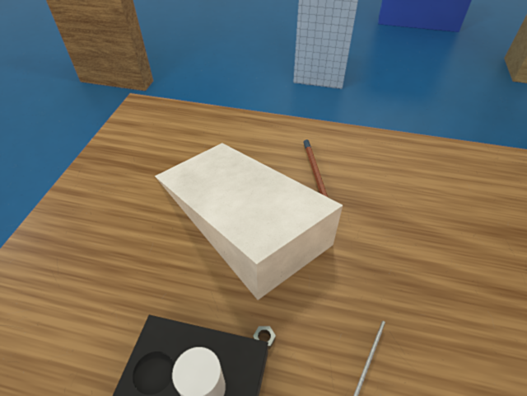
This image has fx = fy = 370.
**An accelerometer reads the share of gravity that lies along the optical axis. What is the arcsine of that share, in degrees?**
Around 49 deg.

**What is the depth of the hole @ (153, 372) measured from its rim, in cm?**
Around 0.5 centimeters.

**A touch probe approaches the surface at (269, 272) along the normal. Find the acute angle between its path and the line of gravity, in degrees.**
Around 90 deg.

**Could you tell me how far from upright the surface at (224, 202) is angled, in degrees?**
Around 73 deg.

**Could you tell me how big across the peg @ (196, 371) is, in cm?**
Around 3.0 centimeters.

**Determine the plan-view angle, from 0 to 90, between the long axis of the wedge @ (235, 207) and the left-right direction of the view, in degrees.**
Around 52 deg.

